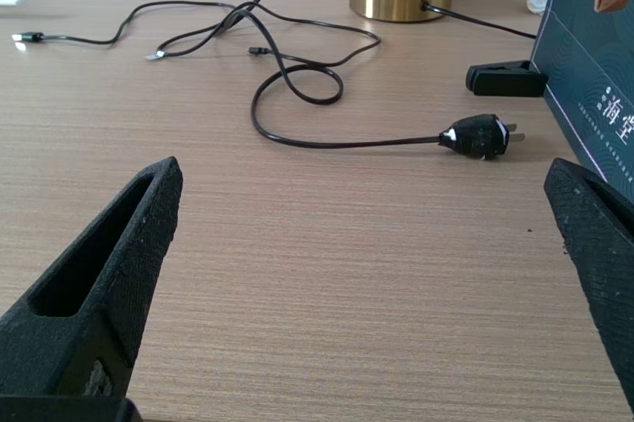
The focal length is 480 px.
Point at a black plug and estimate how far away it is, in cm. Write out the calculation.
Location: (477, 136)
Endpoints: (481, 115), (481, 158)
Span in the image = 158 - 115 = 43 px
Real span ≈ 2.8 cm
Depth = focal length * real span / span in the image = 480 * 2.8 / 43 = 31.3 cm
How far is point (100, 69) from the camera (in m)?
0.428
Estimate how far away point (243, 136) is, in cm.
34.2
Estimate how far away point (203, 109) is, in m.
0.373
